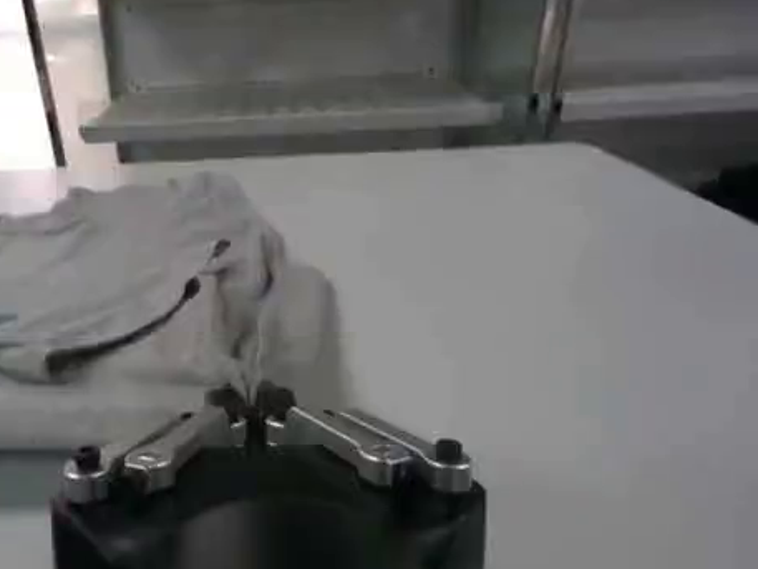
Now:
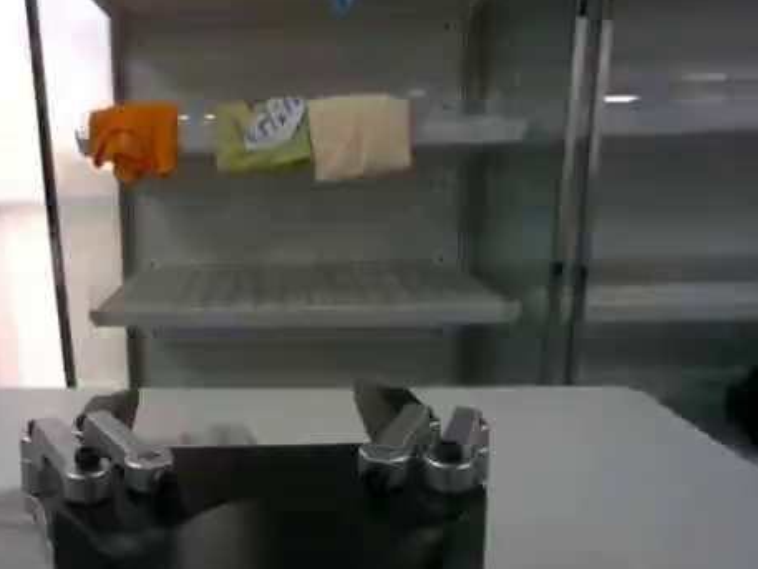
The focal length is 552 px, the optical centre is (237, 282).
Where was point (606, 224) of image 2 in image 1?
[603, 26]
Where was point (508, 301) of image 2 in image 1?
[491, 104]
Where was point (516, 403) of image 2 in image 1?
[476, 160]
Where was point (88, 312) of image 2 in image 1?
[79, 128]
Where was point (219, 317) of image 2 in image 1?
[208, 128]
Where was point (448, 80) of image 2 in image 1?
out of view
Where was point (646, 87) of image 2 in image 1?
out of view
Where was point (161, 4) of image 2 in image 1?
out of view
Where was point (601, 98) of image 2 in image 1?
out of view
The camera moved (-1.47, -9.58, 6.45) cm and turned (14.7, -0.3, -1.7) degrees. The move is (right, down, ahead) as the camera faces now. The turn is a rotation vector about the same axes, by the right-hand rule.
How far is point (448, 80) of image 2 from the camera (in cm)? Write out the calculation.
In image 1: out of view, so can't triangulate
Estimated depth ≈ 138.1 cm
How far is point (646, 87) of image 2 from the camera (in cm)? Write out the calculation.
In image 1: out of view, so can't triangulate
Estimated depth ≈ 110.5 cm
